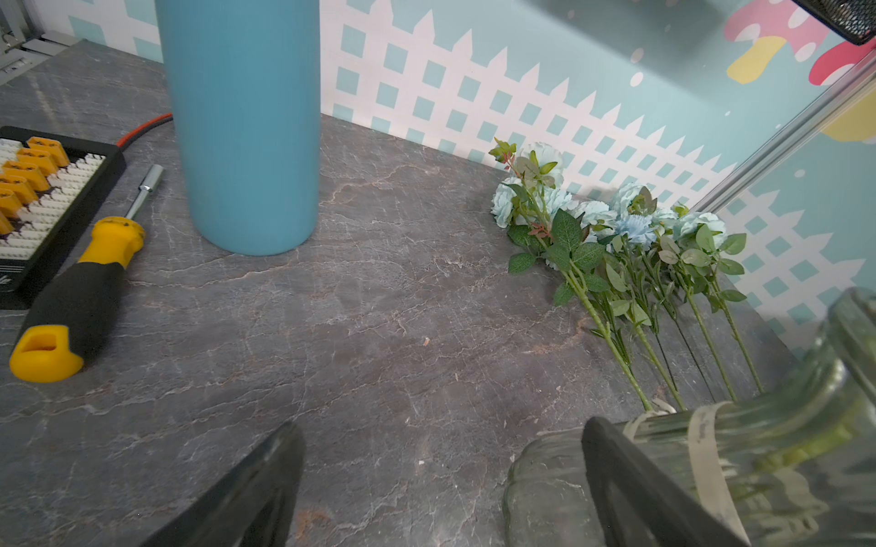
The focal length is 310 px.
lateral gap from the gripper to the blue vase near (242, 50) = Left: 10.5 centimeters.
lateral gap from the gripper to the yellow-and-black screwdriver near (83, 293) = Left: 20.9 centimeters.
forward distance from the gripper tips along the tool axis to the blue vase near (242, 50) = 12.9 centimeters.
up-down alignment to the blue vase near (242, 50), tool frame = Up: 11.0 centimeters.
